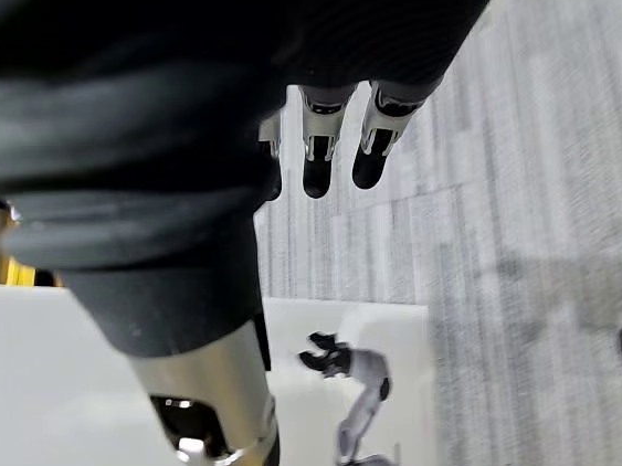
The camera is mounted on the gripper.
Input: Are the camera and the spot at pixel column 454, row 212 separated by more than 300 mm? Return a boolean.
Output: True
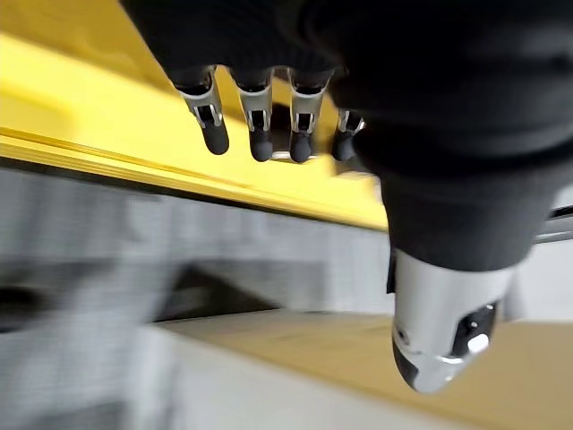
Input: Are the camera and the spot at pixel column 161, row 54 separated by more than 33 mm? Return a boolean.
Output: True
